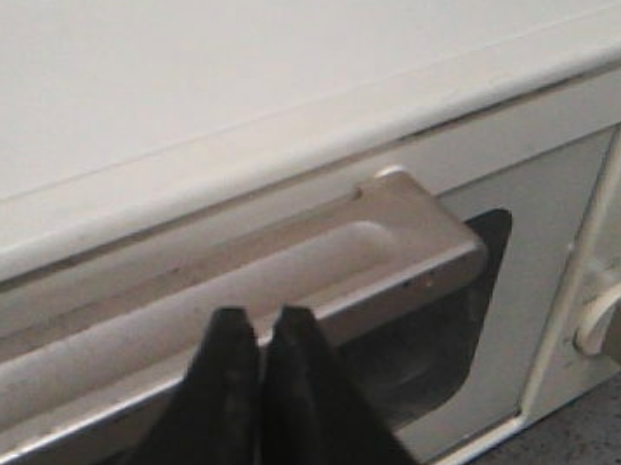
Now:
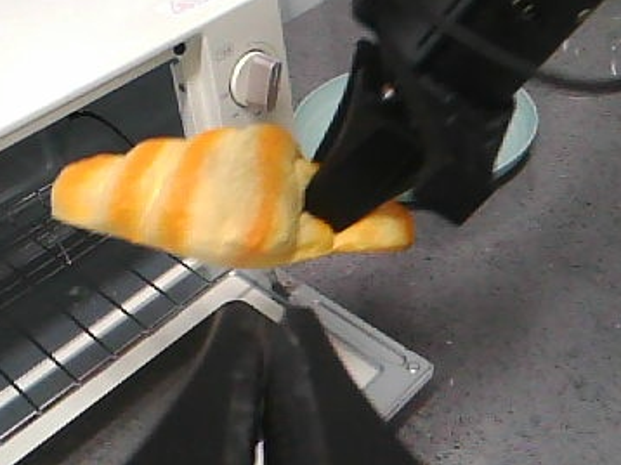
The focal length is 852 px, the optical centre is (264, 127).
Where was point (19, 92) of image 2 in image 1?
[262, 92]
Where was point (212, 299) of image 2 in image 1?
out of view
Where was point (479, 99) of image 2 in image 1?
moved
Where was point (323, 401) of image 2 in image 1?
on the gripper
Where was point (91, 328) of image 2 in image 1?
out of view
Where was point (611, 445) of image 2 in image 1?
out of view
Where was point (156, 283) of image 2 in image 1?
hidden
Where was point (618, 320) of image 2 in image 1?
out of view
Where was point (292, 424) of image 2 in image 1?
on the gripper
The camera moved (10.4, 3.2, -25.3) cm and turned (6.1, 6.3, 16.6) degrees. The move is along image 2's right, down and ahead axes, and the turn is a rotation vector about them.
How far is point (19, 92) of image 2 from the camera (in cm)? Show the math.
Match in image 1: (262, 92)
Lens distortion: small
Without the rotation = (262, 92) rotated by (-6.1, -6.3, -16.6) degrees = (172, 197)
Parallax in x = 172 - 19 = 153 px
Pixels from centre = 172 - 264 = -92 px
Depth = (focal length × move right - pixels from centre × move ahead) / parallax = (852 × 10.4 - (-92) × (-25.3)) / 153 = (8860.8 - 2327.6) / 153 = 6533.2 / 153 = 42.7 cm
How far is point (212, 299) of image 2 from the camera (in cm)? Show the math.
Match in image 1: out of view, so can't triangulate
Estimated depth ≈ 52.4 cm
